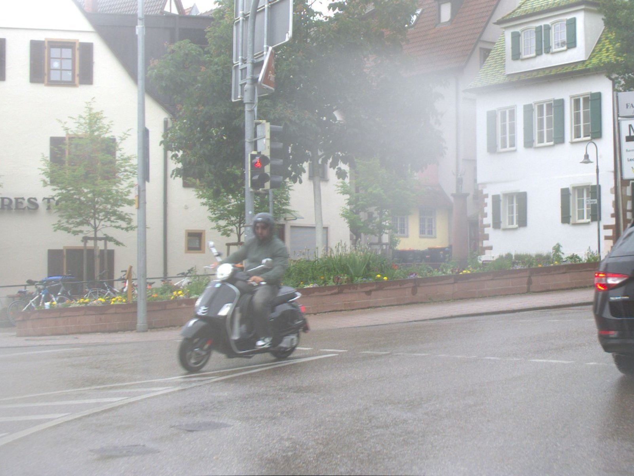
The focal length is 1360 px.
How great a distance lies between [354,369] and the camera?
525 inches

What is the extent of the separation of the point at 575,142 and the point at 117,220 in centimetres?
1878

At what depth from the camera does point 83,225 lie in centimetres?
3998

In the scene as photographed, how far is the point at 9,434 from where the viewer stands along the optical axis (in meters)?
9.53

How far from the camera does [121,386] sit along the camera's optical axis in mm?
12886

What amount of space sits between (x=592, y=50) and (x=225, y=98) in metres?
26.8

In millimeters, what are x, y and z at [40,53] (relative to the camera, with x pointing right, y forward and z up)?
(-8148, 39932, 5386)

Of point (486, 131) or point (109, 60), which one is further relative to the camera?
point (486, 131)

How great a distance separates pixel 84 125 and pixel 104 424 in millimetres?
30891

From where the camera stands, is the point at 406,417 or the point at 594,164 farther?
the point at 594,164

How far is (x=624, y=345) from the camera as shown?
404 inches

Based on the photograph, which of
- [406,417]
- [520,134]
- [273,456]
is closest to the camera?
[273,456]

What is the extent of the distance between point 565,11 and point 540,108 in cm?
372

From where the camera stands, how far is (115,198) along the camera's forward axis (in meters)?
36.8

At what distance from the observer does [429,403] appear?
34.3 feet

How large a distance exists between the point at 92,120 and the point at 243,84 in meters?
18.4

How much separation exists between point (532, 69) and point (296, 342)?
39.5 m

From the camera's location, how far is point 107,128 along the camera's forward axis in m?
37.8

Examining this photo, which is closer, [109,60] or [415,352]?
[415,352]

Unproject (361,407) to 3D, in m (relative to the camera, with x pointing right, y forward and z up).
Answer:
(0.34, 10.53, -1.30)

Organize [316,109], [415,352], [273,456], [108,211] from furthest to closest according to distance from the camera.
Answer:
[108,211] → [316,109] → [415,352] → [273,456]

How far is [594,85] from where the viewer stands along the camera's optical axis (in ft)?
163

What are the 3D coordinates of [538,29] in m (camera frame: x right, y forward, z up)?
(8.55, 52.52, 7.97)
